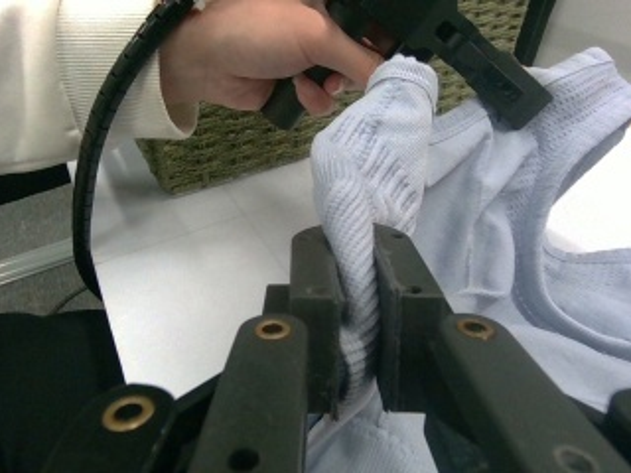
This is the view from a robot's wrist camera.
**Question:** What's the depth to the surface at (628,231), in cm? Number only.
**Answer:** 31.4

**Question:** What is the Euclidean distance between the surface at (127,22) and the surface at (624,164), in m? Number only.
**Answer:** 0.407

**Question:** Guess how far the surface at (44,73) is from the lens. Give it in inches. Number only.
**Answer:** 9.1

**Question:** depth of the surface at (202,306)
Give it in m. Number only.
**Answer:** 0.258

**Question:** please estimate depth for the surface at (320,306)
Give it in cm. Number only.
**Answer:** 8.1

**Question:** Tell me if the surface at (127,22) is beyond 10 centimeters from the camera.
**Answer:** yep

